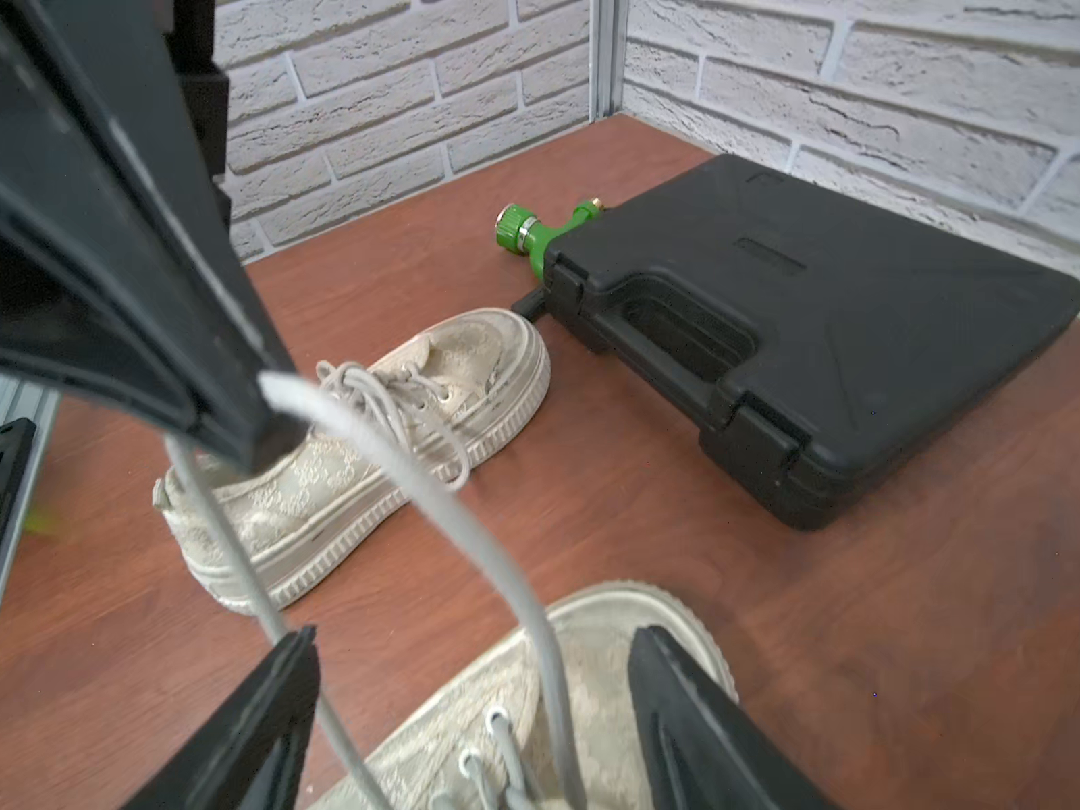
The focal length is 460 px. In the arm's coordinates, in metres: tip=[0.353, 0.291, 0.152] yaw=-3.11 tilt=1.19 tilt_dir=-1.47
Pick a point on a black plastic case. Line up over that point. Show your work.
Black plastic case: at (820, 325)
Spot straight below the gripper: (520, 729)
Error right in the image ≈ 0.167 m
Error up in the image ≈ 0.161 m
Image right, in the arm's axes = (cos(yaw), sin(yaw)) = (cos(-3.11), sin(-3.11)) = (-1.000, -0.032)
Image up, in the arm's axes = (-sin(yaw), cos(yaw)) = (0.032, -1.000)
Move = error right × image right + error up × image up = 0.167 × (-1.000, -0.032) + 0.161 × (0.032, -1.000) = (-0.162, -0.166) m
Goal = tip + move = (0.353, 0.291) + (-0.162, -0.166) = (0.191, 0.125) m
Distance to move = √((-0.162)² + (-0.166)²) = 0.232 m
Lined up before moving (within 0.02 m)? 0.232 ≥ 0.02, so no
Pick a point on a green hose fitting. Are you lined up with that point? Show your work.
Green hose fitting: at (523, 234)
Spot straight below the gripper: (520, 729)
Error right in the image ≈ 0.018 m
Error up in the image ≈ 0.359 m
Image right, in the arm's axes = (cos(yaw), sin(yaw)) = (cos(-3.11), sin(-3.11)) = (-1.000, -0.032)
Image up, in the arm's axes = (-sin(yaw), cos(yaw)) = (0.032, -1.000)
Move = error right × image right + error up × image up = 0.018 × (-1.000, -0.032) + 0.359 × (0.032, -1.000) = (-0.007, -0.360) m
Goal = tip + move = (0.353, 0.291) + (-0.007, -0.360) = (0.346, -0.069) m
Distance to move = √((-0.007)² + (-0.360)²) = 0.360 m
Lined up (within 0.02 m)? 0.360 ≥ 0.02, so no
